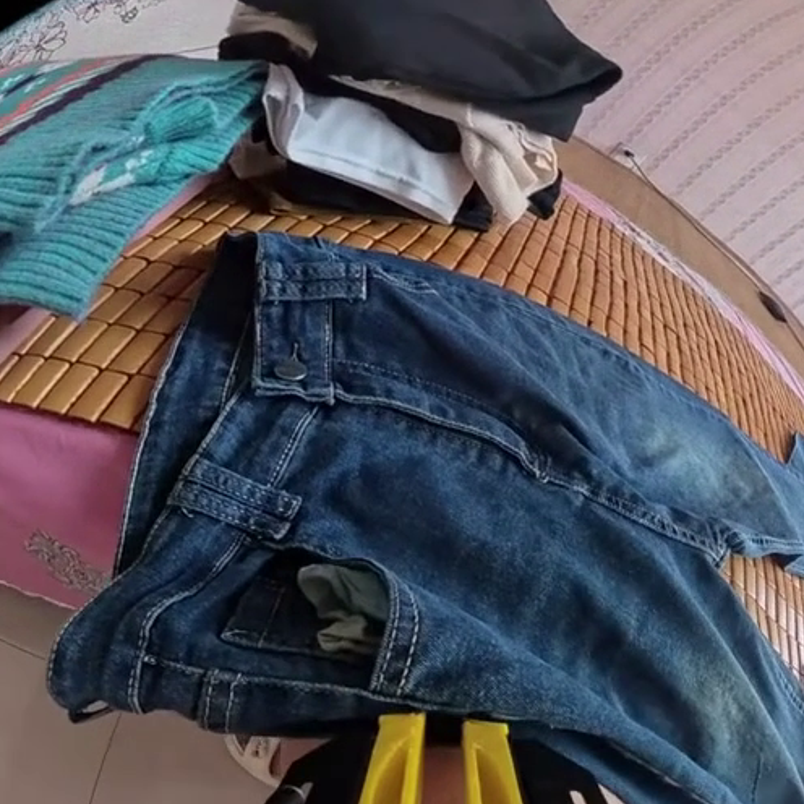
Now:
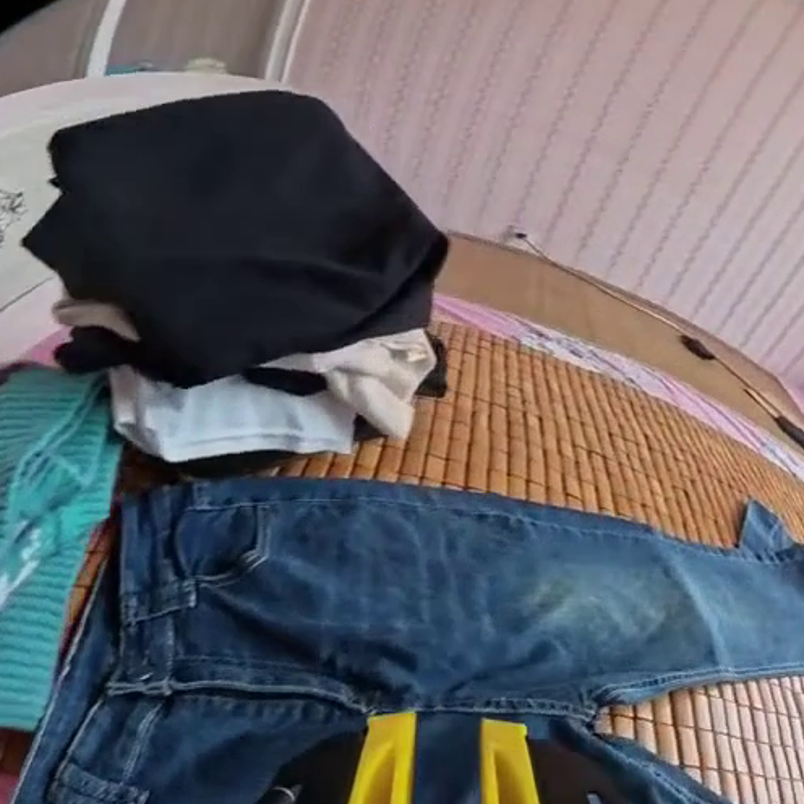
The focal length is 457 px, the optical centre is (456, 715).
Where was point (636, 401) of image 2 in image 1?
[711, 314]
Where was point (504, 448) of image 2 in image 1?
[591, 285]
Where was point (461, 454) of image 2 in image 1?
[550, 272]
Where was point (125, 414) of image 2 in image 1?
[276, 90]
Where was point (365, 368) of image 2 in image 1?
[501, 145]
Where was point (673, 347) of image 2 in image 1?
[751, 297]
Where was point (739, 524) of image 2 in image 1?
[788, 448]
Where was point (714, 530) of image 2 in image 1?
[763, 440]
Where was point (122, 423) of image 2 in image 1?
[269, 96]
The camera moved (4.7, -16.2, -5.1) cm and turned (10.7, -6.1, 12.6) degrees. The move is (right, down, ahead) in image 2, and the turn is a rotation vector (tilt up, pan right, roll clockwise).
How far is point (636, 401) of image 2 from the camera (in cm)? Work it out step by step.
Same point in image 1: (711, 314)
Lens distortion: too large to triangulate
Depth by eye ≈ 85.5 cm
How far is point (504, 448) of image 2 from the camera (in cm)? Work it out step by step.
Same point in image 1: (591, 285)
Lens distortion: too large to triangulate
Depth by eye ≈ 62.5 cm
